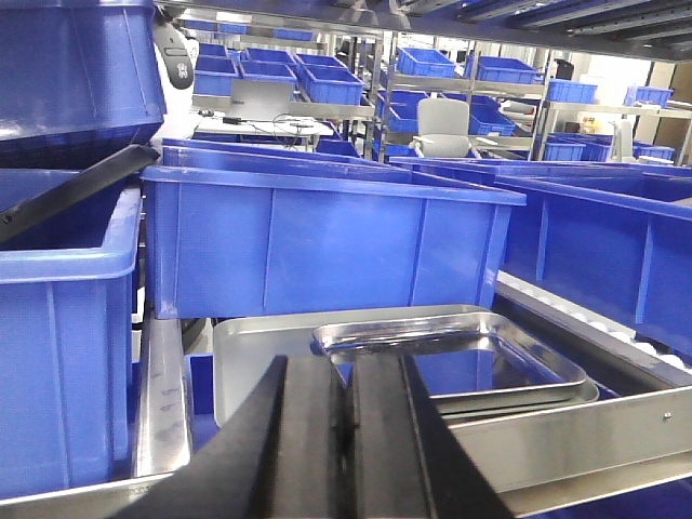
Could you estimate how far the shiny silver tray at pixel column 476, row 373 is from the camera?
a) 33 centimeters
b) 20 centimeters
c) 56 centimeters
c)

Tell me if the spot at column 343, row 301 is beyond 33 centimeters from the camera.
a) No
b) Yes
b)

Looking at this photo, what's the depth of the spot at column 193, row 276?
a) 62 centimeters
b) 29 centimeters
a)

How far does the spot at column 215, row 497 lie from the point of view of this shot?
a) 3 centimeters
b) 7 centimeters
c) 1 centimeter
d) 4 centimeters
b)

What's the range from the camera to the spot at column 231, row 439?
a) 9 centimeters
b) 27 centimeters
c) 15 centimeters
a)

